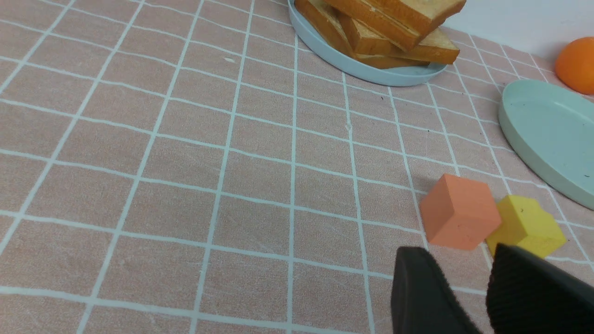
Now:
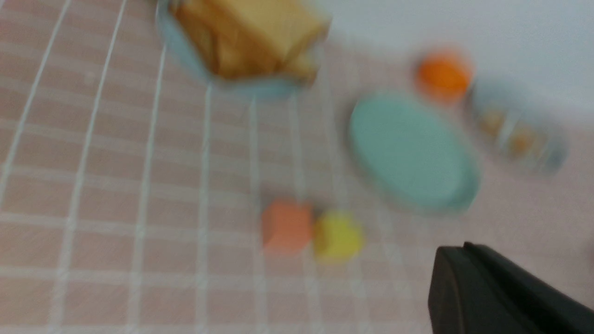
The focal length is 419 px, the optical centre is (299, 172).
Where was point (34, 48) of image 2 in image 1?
[176, 33]
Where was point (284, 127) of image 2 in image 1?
[427, 115]
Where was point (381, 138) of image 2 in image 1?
[535, 134]
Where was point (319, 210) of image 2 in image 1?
hidden
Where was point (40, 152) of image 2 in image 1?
[187, 122]
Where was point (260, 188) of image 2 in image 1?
[415, 172]
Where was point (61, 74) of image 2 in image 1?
[202, 56]
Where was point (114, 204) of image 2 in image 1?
[264, 177]
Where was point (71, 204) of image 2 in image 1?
[220, 173]
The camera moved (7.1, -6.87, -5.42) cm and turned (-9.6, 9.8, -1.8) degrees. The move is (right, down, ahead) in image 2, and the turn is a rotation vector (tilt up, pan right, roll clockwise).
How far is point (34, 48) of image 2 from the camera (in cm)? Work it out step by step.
Match in image 1: (176, 33)
Lens distortion: small
Corrected for the turn = (176, 33) rotated by (9.6, -9.8, 1.8) degrees = (86, -70)
Disparity in y = -70 - 48 = -118 px
Pixels from centre = -70 - 172 = -242 px
Depth = (focal length * move down - pixels from centre * move ahead) / disparity = (419 * (-6.87) - (-242) * (-5.42)) / (-118) = (-2878.53 - 1311.64) / (-118) = -4190.17 / (-118) = 35.5 cm
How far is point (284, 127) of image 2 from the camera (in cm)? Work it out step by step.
Match in image 1: (427, 115)
Lens distortion: small
Corrected for the turn = (427, 115) rotated by (9.6, -9.8, 1.8) degrees = (358, 48)
Disparity in y = 48 - 127 = -79 px
Pixels from centre = 48 - 172 = -124 px
Depth = (focal length * move down - pixels from centre * move ahead) / disparity = (419 * (-6.87) - (-124) * (-5.42)) / (-79) = (-2878.53 - 672.08) / (-79) = -3550.61 / (-79) = 44.9 cm
